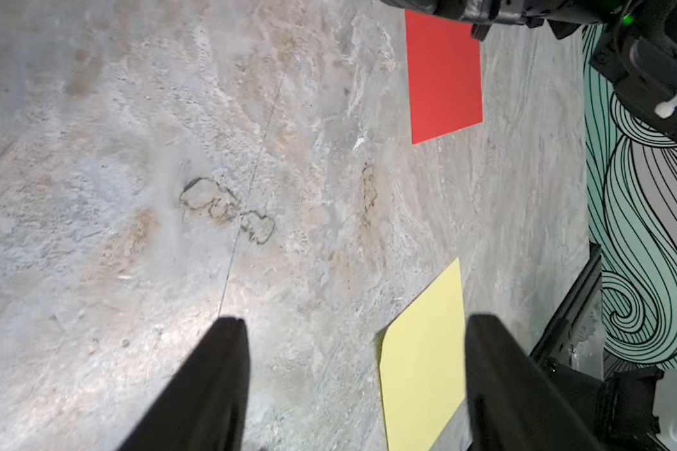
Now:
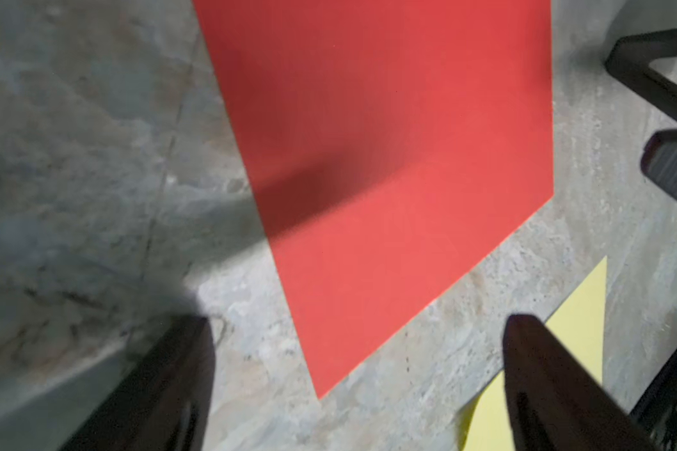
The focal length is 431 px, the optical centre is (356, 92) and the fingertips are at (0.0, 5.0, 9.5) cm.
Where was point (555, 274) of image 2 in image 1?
[427, 258]
